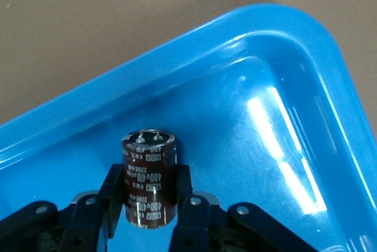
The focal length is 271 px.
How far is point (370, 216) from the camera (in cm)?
12.8
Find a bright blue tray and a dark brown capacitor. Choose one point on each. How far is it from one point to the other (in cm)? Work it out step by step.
Bright blue tray: at (269, 29), depth ≈ 11.6 cm
Dark brown capacitor: at (148, 177), depth ≈ 13.8 cm
Difference across the image ≈ 8.9 cm
Depth difference = 13.8 - 11.6 = 2.2 cm
Straight-line distance = √(difference across the image² + depth difference²) = √(8.9² + 2.2²) = 9.2 cm
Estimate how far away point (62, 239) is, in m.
0.09
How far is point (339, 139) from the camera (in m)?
0.12
